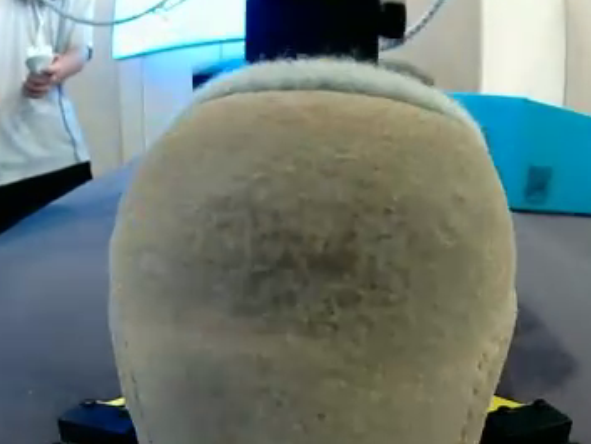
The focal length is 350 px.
Input: Estimate, in the real 3D scene, the distance from pixel column 123, row 15 to pixel column 72, row 357.
Output: 6.9ft
Input: Is it the case that pixel column 469, row 389 lies farther from the camera than pixel column 128, row 29? Yes or no?
Output: no
Input: which is nearer, pixel column 72, row 357 or pixel column 208, row 47
Output: pixel column 72, row 357
Input: What is the distance between the camera and pixel column 123, row 15?
Output: 5.2ft
